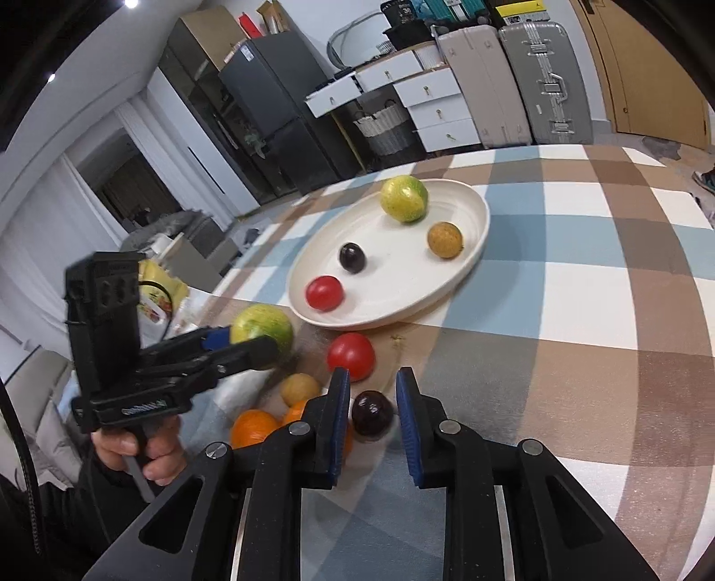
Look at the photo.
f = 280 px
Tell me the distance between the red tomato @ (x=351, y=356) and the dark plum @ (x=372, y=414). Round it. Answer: 4 centimetres
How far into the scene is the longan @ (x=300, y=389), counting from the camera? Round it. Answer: 17 centimetres
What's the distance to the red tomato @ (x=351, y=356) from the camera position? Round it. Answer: 16 centimetres
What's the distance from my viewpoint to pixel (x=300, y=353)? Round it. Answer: 22 centimetres
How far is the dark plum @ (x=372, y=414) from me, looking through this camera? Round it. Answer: 13 centimetres
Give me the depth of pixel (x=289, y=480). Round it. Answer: 6 centimetres
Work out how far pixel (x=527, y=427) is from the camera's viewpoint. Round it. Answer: 11 centimetres
